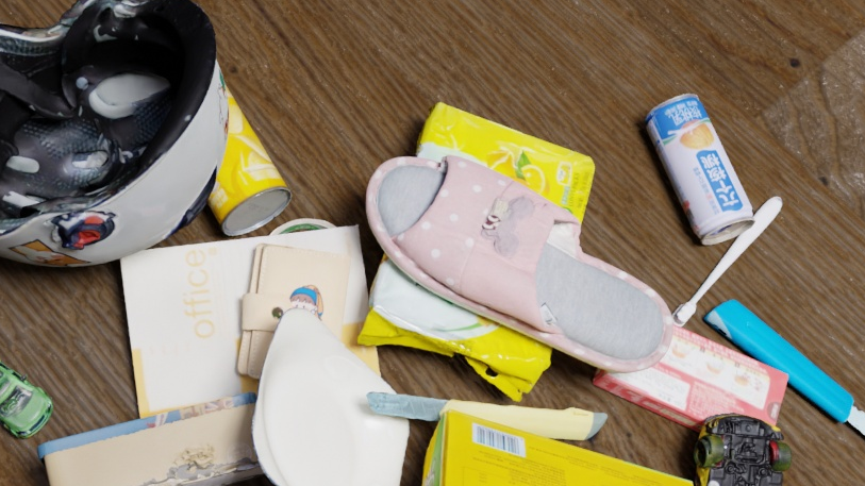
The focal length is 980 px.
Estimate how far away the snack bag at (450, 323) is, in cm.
84.9
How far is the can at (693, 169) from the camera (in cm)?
90.7
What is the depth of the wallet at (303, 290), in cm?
81.1
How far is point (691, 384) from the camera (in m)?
0.83
